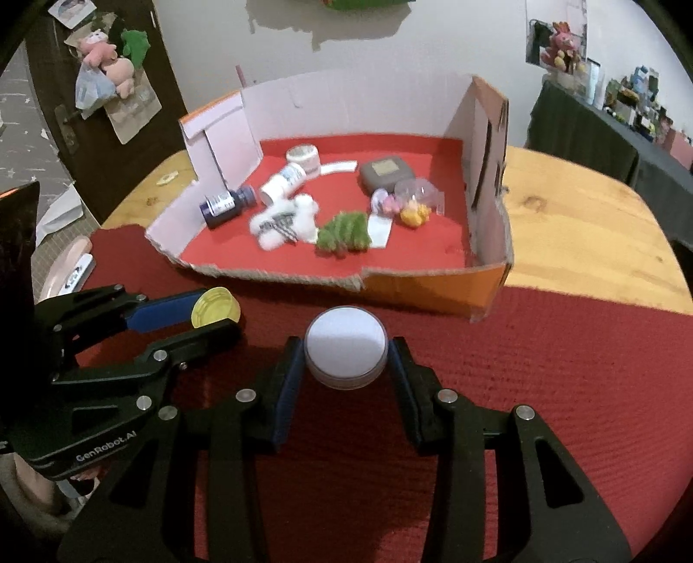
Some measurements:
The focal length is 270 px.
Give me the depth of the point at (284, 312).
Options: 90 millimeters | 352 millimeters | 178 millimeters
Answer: 178 millimeters
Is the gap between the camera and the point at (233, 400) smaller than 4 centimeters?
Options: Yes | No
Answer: No
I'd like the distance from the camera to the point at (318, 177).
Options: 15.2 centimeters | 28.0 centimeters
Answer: 28.0 centimeters
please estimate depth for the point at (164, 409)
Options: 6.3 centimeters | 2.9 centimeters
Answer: 6.3 centimeters
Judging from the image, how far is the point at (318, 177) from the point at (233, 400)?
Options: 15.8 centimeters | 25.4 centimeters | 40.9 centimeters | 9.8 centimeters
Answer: 25.4 centimeters
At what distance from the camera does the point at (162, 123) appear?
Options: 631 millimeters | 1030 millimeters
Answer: 1030 millimeters
